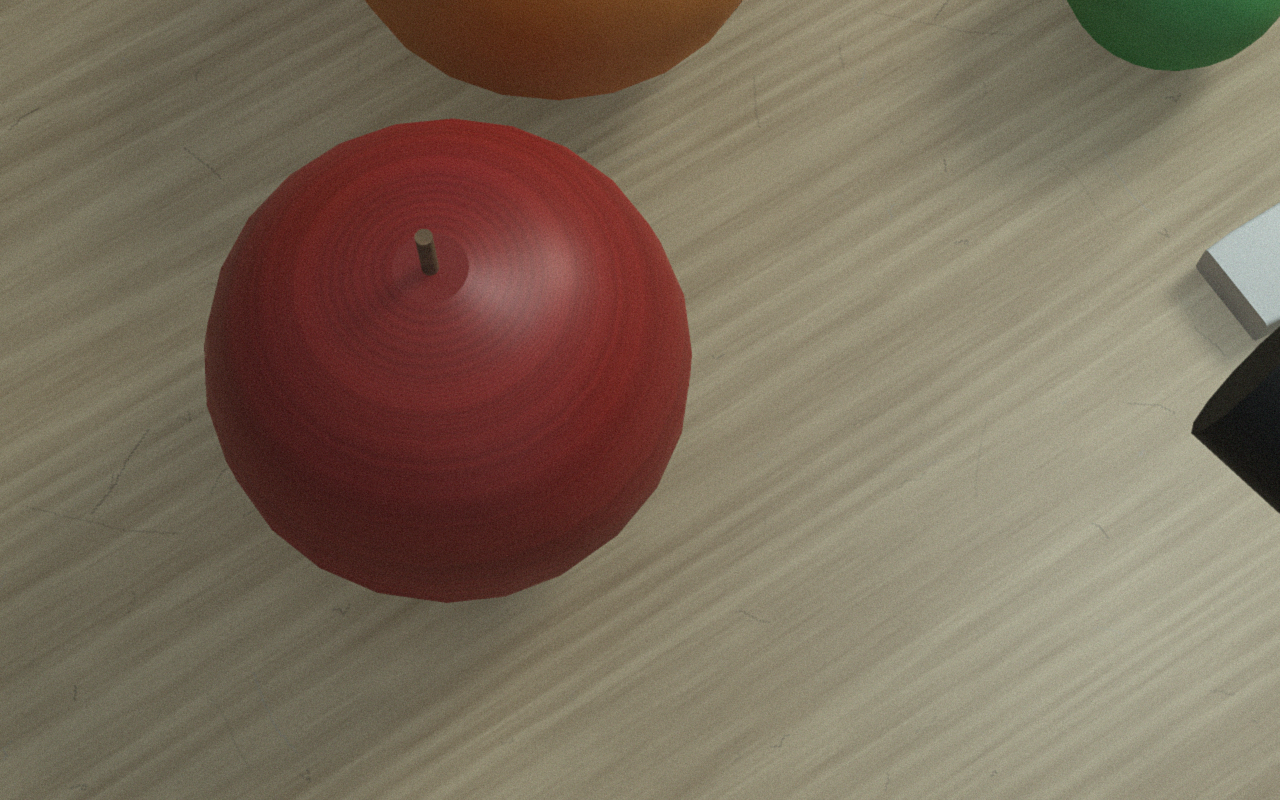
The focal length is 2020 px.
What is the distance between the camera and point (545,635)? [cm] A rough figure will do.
34 centimetres
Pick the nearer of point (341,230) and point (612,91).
Point (341,230)
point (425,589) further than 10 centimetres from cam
Yes
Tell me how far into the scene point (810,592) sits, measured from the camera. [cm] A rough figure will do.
34 centimetres
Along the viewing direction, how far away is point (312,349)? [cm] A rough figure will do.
29 centimetres
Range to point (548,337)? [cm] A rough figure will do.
29 centimetres
